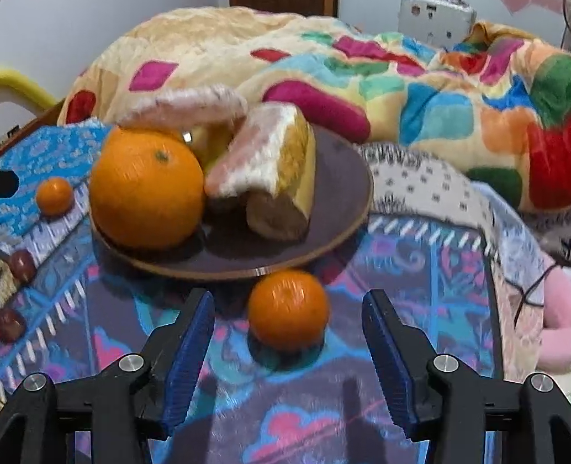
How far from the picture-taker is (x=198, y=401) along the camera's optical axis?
5.23 inches

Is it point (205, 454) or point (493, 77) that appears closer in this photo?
point (205, 454)

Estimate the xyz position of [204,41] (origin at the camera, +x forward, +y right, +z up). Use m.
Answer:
(0.651, -0.179, 0.414)

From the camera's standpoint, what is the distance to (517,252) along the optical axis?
34.5 centimetres

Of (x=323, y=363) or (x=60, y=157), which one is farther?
(x=60, y=157)

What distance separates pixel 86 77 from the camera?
0.628 metres

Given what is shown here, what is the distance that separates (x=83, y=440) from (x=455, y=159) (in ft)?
1.602

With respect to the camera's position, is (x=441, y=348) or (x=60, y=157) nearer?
(x=441, y=348)

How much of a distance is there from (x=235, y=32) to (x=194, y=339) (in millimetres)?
836

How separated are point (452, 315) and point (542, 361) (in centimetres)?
25.8

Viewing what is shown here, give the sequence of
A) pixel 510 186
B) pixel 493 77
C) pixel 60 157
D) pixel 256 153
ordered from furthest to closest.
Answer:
pixel 493 77, pixel 510 186, pixel 60 157, pixel 256 153

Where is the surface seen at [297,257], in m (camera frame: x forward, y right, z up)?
(0.167, 0.006, -0.013)

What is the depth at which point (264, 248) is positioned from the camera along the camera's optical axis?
190 mm

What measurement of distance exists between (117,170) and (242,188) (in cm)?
6.3

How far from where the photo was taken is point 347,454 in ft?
0.379

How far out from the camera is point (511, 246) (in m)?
0.352

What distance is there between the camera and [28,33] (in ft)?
2.991

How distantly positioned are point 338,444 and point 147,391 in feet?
0.295

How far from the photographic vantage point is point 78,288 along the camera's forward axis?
176mm

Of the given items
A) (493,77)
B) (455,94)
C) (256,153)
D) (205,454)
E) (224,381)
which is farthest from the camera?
(493,77)

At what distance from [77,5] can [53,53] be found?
27.4 cm

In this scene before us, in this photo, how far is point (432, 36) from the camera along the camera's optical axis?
4.320ft

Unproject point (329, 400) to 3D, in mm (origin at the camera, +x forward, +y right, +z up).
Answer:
(135, 19, -73)
